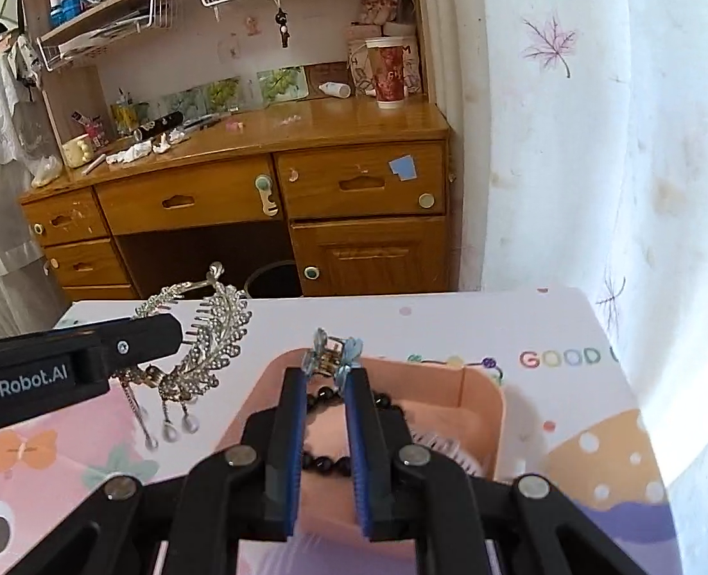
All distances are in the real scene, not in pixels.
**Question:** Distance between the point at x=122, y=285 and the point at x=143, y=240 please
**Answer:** roughly 5.7 inches

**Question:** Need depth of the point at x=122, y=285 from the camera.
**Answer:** roughly 38.8 inches

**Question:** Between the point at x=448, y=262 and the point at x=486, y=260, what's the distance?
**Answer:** roughly 15.3 inches

